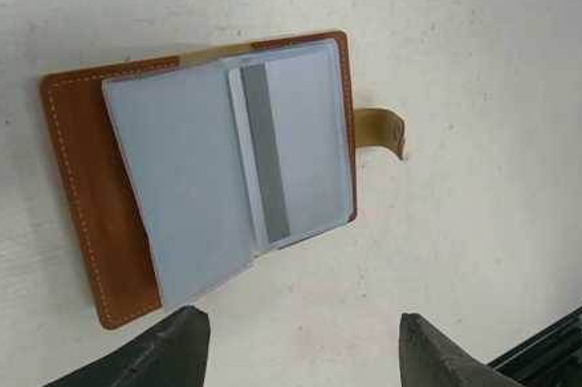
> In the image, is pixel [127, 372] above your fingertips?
No
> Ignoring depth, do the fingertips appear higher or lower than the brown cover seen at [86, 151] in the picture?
Lower
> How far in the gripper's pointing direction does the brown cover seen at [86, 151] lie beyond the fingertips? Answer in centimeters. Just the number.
9.2
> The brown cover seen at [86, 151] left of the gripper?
Yes
